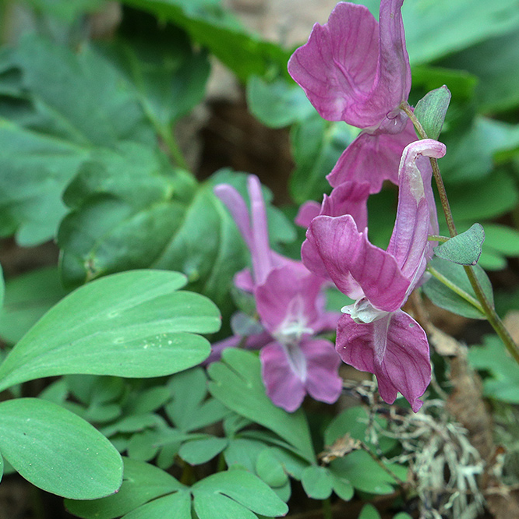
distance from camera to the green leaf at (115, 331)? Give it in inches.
3.4
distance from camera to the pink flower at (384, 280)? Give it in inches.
3.0
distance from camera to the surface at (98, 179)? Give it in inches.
4.2
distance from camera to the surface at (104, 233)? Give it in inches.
4.1
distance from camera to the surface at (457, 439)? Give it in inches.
4.3
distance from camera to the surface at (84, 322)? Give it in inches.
3.5
